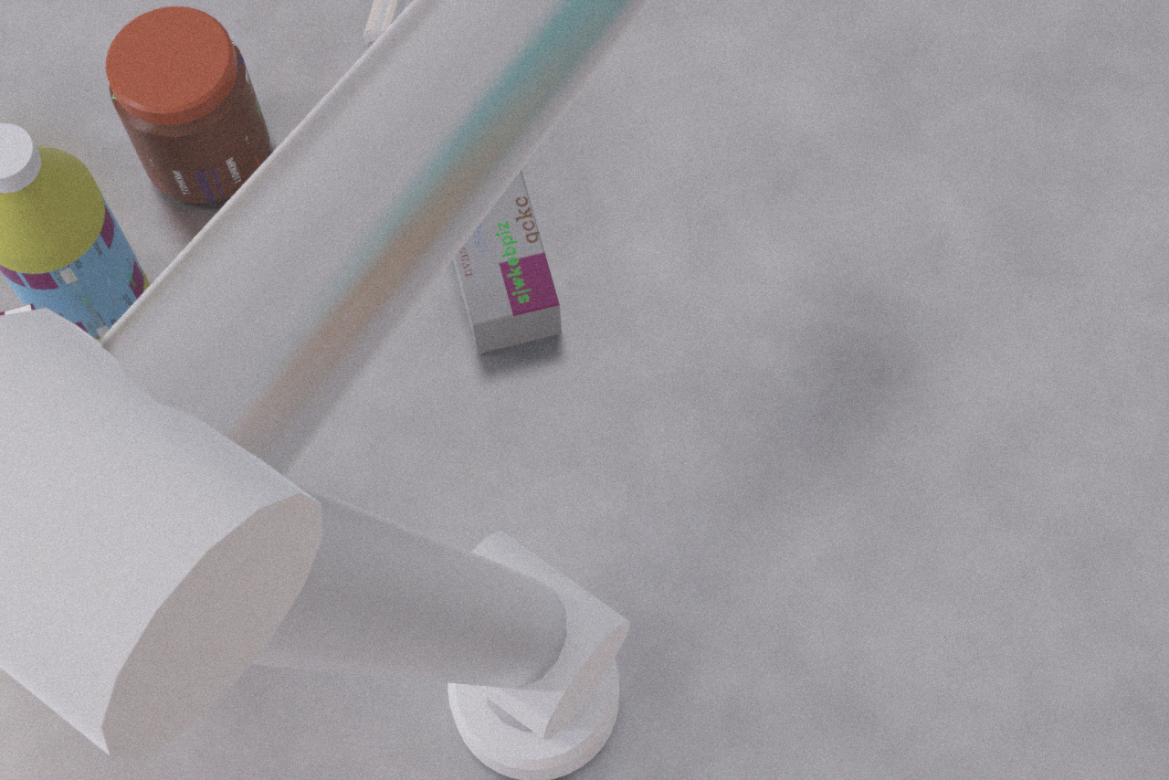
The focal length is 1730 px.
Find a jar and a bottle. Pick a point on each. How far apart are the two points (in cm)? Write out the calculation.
Jar: pixel (187, 103), depth ≈ 89.0 cm
Bottle: pixel (62, 237), depth ≈ 84.0 cm
Gap across the image ≈ 8.8 cm
Depth gap = 89.0 − 84.0 = 5.0 cm
Straight-line distance = √(gap across the image² + depth gap²) = √(8.8² + 5.0²) = 10.1 cm
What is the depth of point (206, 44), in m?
0.91
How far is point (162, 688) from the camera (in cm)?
33.4
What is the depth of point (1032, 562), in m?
0.88
